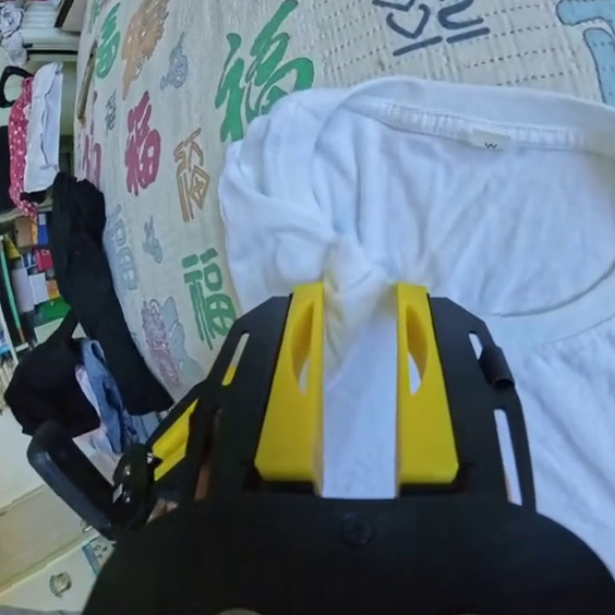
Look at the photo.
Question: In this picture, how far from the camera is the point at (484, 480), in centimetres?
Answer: It's roughly 5.3 centimetres from the lens.

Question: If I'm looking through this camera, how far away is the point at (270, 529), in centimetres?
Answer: Around 4.8 centimetres.

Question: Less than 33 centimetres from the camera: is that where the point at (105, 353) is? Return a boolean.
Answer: false

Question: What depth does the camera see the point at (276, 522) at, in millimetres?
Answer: Around 49 millimetres.

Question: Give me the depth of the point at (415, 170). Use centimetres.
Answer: It's 12.1 centimetres away.

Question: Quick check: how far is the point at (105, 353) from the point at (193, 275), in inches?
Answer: About 14.7 inches.

